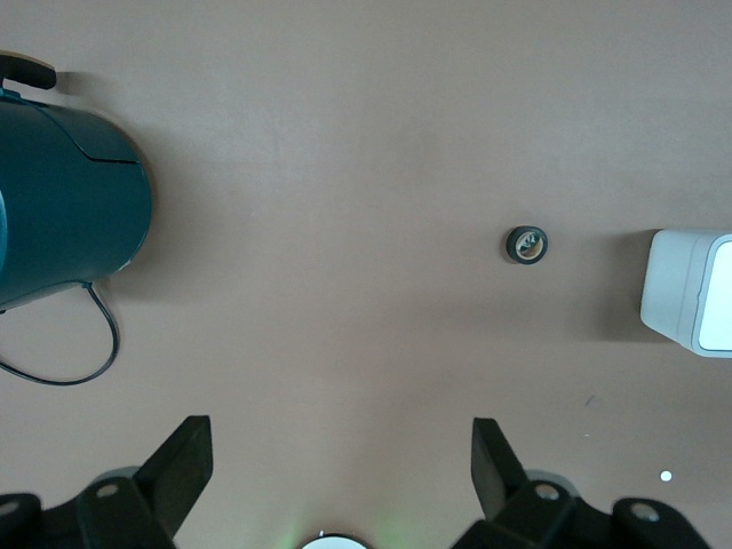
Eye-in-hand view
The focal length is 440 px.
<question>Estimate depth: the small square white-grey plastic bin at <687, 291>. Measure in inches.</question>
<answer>21.1 inches.</answer>
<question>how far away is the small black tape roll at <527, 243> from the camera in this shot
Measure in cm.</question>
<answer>60.5 centimeters.</answer>
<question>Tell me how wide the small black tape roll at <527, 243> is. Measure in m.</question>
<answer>0.054 meters.</answer>
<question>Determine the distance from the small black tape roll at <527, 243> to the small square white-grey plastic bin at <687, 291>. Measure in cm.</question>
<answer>19.6 centimeters.</answer>
